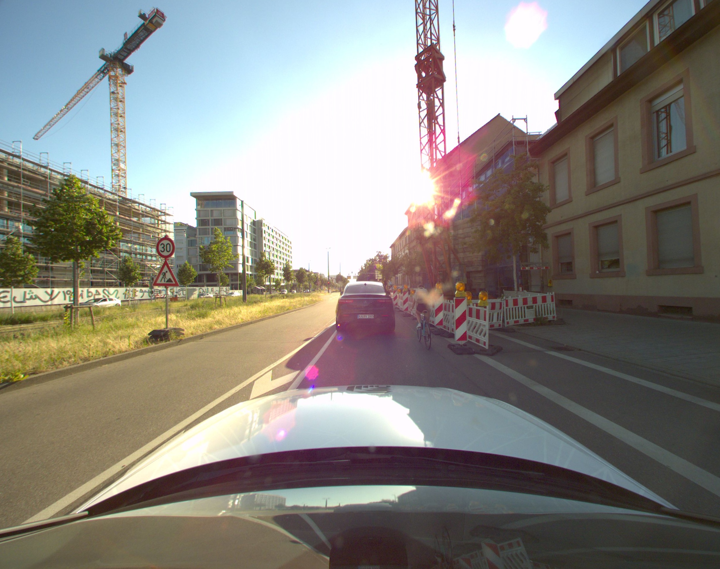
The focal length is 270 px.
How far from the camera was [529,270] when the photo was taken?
51.4 ft

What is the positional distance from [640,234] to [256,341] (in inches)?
531

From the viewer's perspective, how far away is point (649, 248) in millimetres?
9313

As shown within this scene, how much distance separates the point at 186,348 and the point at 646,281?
581 inches

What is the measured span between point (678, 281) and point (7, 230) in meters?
63.1

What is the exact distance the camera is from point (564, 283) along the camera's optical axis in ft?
43.2

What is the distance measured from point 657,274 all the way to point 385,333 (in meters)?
9.39

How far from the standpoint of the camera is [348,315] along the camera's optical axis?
8412mm

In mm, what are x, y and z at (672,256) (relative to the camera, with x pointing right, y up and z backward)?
(10007, 860, -8756)

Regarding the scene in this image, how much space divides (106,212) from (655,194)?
19.4 m

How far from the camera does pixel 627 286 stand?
1010 centimetres

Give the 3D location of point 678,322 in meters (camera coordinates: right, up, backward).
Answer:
(9.33, -1.16, -8.01)

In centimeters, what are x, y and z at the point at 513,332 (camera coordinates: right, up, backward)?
(485, -158, -879)

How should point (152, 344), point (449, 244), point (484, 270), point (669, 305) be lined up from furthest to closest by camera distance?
point (484, 270) → point (449, 244) → point (669, 305) → point (152, 344)

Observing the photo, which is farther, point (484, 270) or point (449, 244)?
point (484, 270)

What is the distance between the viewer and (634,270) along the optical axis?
386 inches

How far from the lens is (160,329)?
901 cm

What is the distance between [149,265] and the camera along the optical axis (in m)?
58.8

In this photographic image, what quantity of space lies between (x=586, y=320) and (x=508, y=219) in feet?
14.7

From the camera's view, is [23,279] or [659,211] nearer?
[659,211]

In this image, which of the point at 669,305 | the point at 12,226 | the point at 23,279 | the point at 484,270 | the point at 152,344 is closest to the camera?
the point at 152,344

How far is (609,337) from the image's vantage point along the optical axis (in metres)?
7.03

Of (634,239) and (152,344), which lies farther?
(634,239)
